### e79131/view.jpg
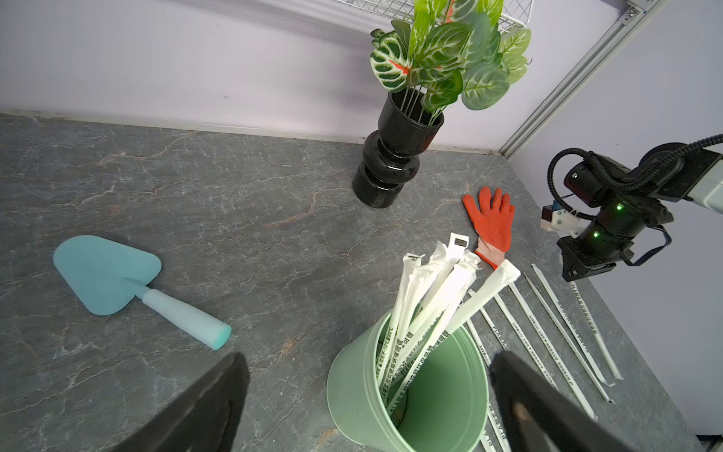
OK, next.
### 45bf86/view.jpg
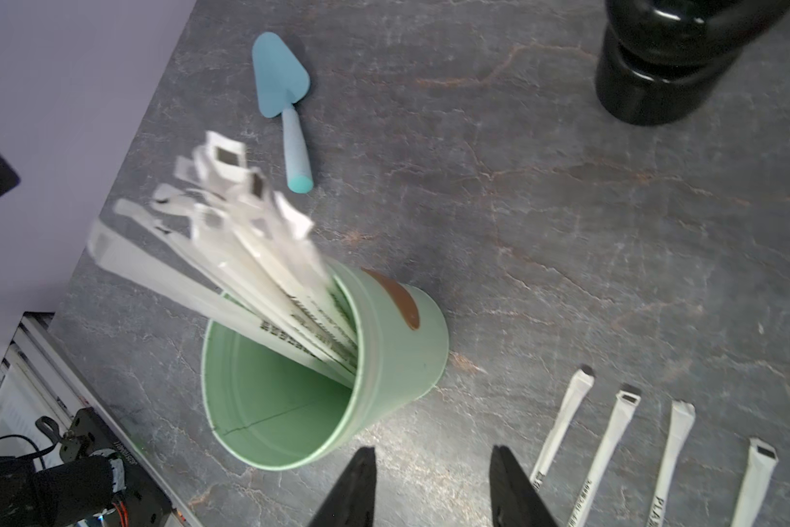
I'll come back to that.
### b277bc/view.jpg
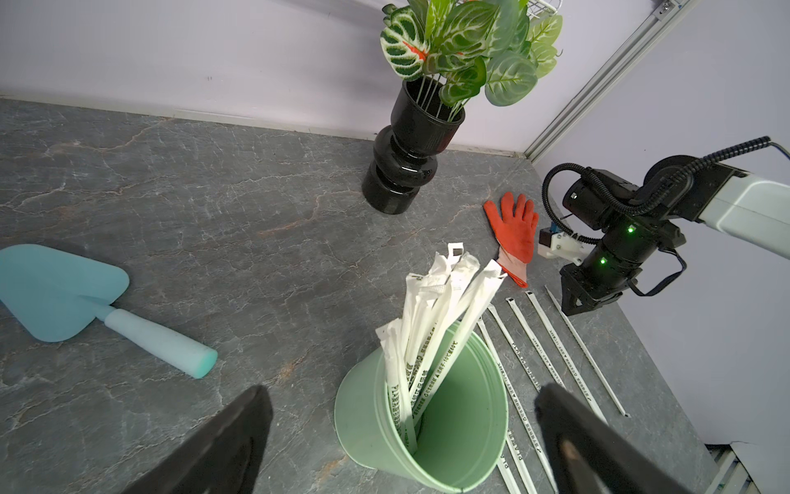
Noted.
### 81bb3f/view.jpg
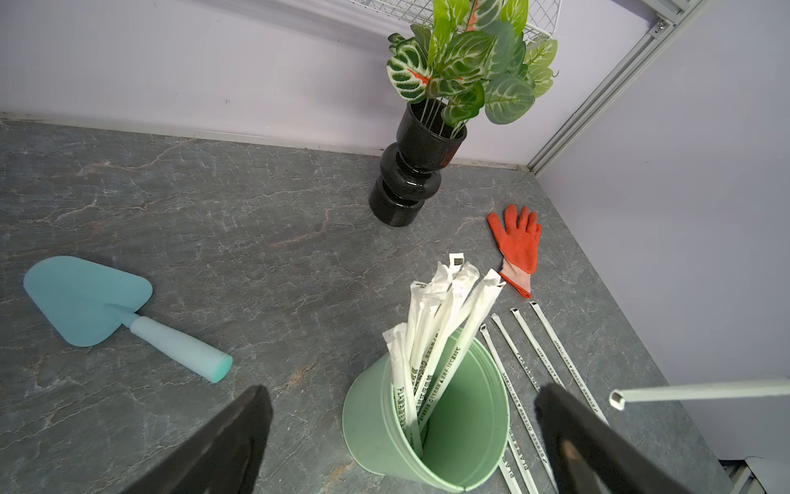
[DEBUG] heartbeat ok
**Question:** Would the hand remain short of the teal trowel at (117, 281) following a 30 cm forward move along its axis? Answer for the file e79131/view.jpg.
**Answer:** no

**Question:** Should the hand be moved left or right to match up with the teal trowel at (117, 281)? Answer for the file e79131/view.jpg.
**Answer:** left

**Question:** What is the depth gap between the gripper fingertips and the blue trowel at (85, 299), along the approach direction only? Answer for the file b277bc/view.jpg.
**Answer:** around 15.0 cm

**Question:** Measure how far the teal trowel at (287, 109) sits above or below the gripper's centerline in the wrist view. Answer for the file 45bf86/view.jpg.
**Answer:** 8.6 cm up

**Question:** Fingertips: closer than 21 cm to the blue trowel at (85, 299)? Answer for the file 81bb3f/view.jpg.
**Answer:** no

